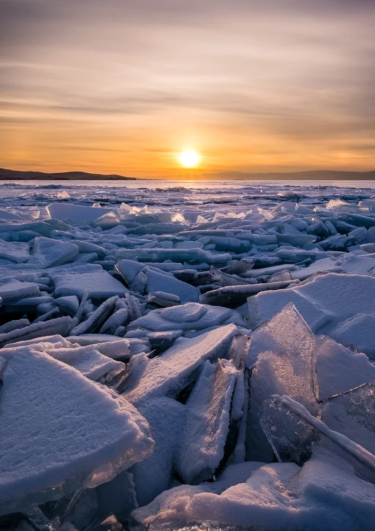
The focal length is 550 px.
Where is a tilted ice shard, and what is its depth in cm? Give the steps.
Position in the image: (280, 371)
Edge pixels: (258, 459), (293, 305)
Apparent size = √((293 − 258)² + (459 − 305)²) = 158 px
Physical size ≈ 65.0 cm
Depth = focal length × physical size / apparent size = 550 × 65.0 / 158 = 226.3 cm
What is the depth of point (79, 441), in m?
1.864
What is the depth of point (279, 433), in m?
1.949
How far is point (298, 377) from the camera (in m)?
2.212
